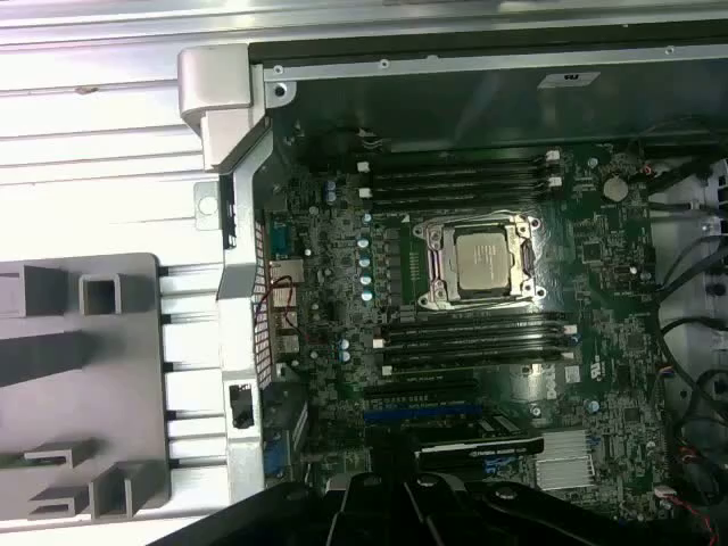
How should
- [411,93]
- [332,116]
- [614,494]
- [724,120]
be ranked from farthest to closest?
[614,494] > [724,120] > [332,116] > [411,93]

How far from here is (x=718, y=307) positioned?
35.9 cm

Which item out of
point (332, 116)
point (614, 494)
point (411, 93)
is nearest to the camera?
point (411, 93)

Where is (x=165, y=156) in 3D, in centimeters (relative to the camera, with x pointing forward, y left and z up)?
(37.7, 16.5, 10.4)

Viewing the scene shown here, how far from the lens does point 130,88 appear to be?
378 millimetres

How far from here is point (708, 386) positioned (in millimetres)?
358

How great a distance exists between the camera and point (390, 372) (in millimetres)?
337

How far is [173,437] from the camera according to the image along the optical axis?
1.209ft

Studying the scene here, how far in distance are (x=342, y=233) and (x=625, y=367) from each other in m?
0.250

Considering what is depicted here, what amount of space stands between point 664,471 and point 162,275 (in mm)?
439

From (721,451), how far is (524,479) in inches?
6.18

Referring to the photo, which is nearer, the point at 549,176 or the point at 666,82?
the point at 666,82

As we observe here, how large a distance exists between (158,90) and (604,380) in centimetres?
43.9

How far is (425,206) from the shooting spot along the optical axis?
0.360 metres

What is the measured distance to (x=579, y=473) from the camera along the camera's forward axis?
34.7 cm

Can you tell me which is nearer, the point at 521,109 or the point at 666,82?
the point at 666,82

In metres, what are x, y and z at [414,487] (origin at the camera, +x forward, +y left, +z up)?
(0.118, -0.014, -0.055)

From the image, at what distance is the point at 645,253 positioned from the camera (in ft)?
1.190

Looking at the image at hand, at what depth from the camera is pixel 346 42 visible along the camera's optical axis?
21.0 cm

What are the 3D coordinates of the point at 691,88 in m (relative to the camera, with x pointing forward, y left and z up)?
(0.260, -0.192, 0.112)

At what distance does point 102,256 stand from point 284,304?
0.164 meters

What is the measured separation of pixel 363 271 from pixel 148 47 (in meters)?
0.265
